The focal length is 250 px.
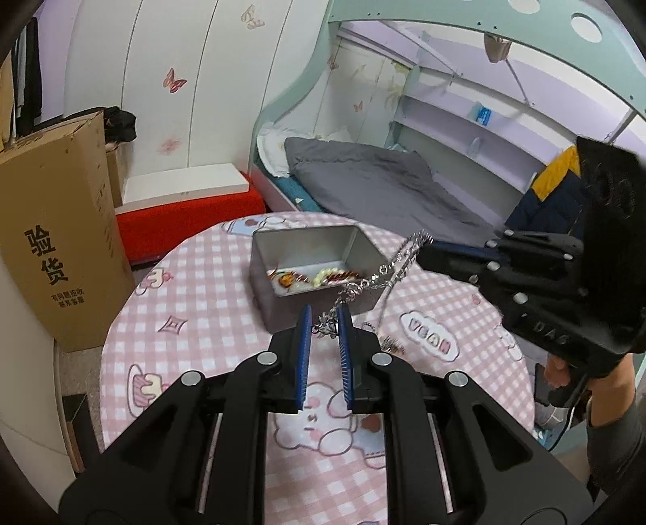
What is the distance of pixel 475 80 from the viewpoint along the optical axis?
120.0 cm

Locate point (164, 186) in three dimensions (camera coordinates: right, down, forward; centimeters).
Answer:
(-75.3, -29.4, 97.5)

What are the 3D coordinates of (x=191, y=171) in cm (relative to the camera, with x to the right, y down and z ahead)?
(-70.7, -41.1, 114.9)

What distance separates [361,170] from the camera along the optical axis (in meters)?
1.293

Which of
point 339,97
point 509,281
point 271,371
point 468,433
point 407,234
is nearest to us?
point 468,433

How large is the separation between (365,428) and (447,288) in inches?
10.97

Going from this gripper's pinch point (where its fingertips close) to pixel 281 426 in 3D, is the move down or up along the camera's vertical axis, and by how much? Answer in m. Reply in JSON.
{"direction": "down", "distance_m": 0.117}

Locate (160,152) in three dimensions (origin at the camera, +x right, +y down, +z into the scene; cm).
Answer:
(-85.7, -50.7, 102.6)

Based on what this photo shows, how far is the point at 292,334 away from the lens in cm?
9.5

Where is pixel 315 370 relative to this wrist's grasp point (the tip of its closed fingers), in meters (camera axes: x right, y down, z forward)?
(-0.009, 0.085, 0.095)

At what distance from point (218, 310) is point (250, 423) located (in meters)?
0.223

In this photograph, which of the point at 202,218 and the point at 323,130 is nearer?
the point at 202,218

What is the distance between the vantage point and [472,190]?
1476 millimetres

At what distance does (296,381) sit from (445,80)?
206.6cm

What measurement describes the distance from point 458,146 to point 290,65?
1.213 meters

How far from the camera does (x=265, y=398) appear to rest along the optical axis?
65 mm

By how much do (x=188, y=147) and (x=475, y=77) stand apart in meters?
1.893

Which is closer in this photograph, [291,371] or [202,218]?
[291,371]

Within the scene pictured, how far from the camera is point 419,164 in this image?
162.7 centimetres

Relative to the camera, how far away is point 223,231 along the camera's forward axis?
0.352 m

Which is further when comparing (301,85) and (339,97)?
(339,97)

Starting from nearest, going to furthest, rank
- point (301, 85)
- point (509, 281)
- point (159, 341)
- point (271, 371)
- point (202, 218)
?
point (271, 371) < point (509, 281) < point (159, 341) < point (202, 218) < point (301, 85)

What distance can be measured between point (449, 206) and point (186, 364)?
1367mm

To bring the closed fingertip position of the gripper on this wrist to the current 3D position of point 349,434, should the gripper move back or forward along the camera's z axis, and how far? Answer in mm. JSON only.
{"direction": "forward", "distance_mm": 47}

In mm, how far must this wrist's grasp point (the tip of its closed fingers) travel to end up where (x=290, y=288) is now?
172

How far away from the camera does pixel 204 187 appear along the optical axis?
1.043 meters

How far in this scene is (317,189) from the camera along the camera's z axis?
3.518 feet
